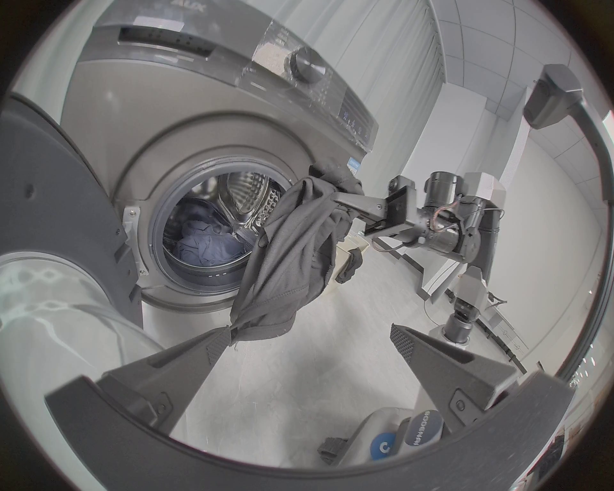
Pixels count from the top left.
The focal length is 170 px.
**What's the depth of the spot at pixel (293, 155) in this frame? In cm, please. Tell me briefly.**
Estimated at 28.7 cm.

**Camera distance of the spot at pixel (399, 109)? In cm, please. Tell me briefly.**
Depth: 119.1 cm.

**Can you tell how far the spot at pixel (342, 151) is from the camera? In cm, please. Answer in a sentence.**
It's 34.5 cm away.

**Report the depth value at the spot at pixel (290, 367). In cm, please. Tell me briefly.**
Depth: 55.4 cm.

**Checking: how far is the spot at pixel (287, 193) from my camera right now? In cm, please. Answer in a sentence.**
It's roughly 21.0 cm from the lens.

